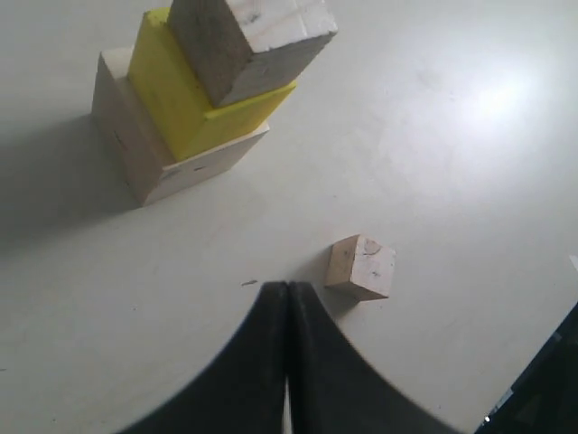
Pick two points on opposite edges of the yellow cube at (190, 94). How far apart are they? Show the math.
Physical span ≈ 7.9 cm
Edges: (131, 60), (251, 130)
Span in the image = √((251 - 131)² + (130 - 60)²) = 139 px
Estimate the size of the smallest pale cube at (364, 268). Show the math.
Physical span ≈ 5.1 cm
Edges: (330, 261), (391, 274)
Span in the image = √((391 - 330)² + (274 - 261)²) = 62 px
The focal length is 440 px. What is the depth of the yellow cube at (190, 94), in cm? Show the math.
Depth = focal length · physical span / span in the image = 440 · 7.9 / 139 = 25.0 cm
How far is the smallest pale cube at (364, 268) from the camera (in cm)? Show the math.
Depth = focal length · physical span / span in the image = 440 · 5.1 / 62 = 36.2 cm
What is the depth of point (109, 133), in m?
0.311
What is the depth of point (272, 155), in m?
0.389
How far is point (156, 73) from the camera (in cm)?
23.3
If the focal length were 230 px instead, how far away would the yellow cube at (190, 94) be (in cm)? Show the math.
Depth = focal length · physical span / span in the image = 230 · 7.9 / 139 = 13.1 cm
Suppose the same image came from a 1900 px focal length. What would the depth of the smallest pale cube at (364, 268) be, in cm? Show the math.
Depth = focal length · physical span / span in the image = 1900 · 5.1 / 62 = 156.3 cm
